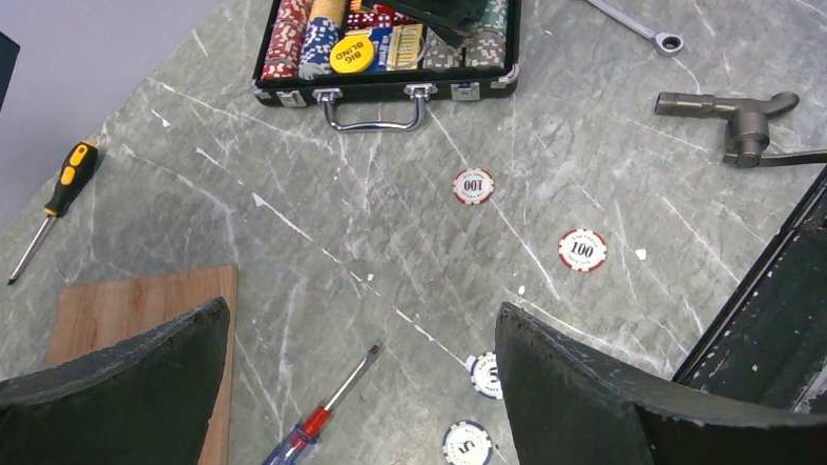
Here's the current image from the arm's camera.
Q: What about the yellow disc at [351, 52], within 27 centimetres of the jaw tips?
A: nope
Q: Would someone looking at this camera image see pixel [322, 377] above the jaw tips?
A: nope
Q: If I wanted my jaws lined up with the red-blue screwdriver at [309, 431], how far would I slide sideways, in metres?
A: 0.06 metres to the left
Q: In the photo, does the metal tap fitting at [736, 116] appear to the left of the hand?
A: nope
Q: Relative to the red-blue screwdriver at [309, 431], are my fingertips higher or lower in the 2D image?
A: higher
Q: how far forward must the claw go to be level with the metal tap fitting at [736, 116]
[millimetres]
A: ~264 millimetres
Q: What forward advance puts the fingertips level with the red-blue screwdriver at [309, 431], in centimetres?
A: ~5 centimetres
